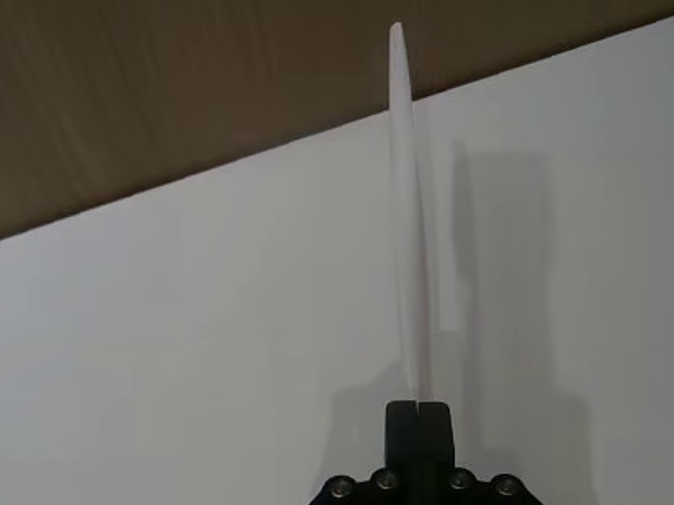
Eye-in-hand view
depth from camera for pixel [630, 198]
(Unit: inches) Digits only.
12.0

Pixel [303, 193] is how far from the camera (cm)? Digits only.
33.9

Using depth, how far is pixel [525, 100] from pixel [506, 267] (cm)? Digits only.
14.3

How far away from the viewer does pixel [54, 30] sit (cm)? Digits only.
29.8

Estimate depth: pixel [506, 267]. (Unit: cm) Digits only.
28.2

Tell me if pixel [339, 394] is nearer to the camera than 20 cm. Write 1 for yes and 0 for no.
0

